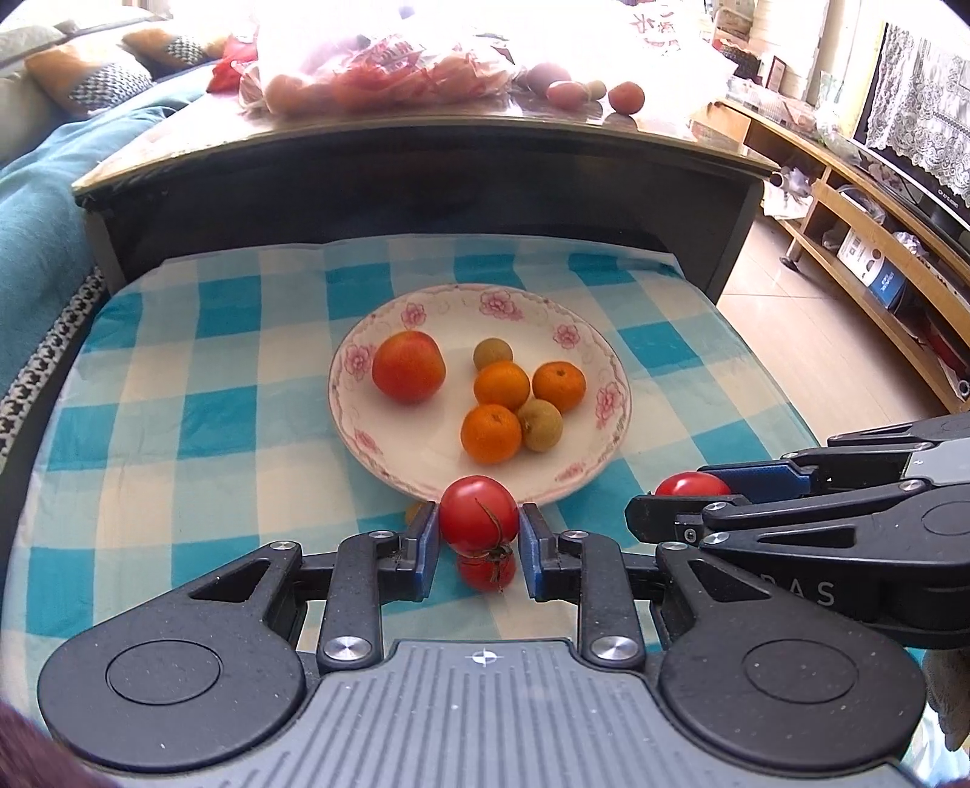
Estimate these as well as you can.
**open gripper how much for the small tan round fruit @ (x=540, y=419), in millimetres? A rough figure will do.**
~25 mm

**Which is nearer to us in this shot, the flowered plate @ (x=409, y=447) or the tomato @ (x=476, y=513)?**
the tomato

